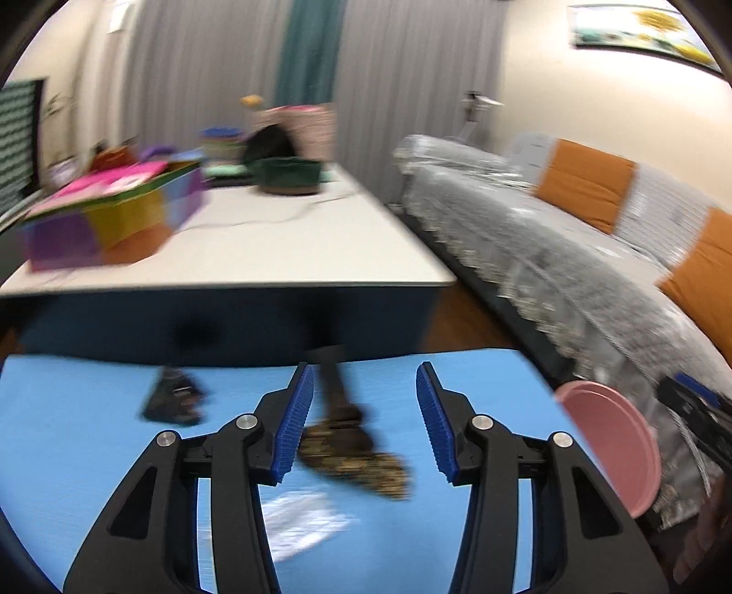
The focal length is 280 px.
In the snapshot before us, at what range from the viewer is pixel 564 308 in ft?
1.964

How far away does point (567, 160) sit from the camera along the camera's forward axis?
101.4 centimetres

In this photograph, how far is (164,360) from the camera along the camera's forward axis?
225mm

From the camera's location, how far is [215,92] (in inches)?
51.77

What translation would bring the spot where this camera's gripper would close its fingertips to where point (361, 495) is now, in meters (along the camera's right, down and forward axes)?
(-0.004, 0.111, 0.040)

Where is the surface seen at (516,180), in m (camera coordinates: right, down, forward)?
(0.893, -0.703, 1.401)

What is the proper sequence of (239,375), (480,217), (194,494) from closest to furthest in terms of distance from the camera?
1. (194,494)
2. (239,375)
3. (480,217)

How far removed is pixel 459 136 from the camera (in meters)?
1.883

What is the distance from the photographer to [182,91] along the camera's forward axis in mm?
1219

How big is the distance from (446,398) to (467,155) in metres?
1.752

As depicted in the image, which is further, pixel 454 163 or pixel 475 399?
pixel 454 163

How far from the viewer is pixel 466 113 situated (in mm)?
1754

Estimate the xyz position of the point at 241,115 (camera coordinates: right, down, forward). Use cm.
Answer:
(-84.8, -123.6, 147.7)

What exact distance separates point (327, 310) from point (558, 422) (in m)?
0.278

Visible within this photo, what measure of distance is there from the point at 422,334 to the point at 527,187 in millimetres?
1541

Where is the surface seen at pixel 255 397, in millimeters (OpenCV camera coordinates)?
(-100, 89, 228)

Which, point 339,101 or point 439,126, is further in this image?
point 439,126

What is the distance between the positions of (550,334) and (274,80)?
6.747 feet

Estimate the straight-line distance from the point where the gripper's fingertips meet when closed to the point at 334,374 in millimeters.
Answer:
93

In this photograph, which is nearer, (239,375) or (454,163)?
(239,375)

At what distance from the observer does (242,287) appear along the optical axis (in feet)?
0.682

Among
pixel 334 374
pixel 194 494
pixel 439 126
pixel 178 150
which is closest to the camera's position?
pixel 194 494

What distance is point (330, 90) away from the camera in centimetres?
151.9

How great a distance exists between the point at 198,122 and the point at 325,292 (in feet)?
6.622

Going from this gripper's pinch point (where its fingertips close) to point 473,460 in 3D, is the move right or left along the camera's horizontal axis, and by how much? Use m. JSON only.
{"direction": "right", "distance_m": 0.028}

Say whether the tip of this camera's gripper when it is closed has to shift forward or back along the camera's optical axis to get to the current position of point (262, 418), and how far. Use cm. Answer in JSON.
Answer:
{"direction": "back", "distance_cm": 5.4}

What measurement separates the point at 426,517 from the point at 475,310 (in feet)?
3.062
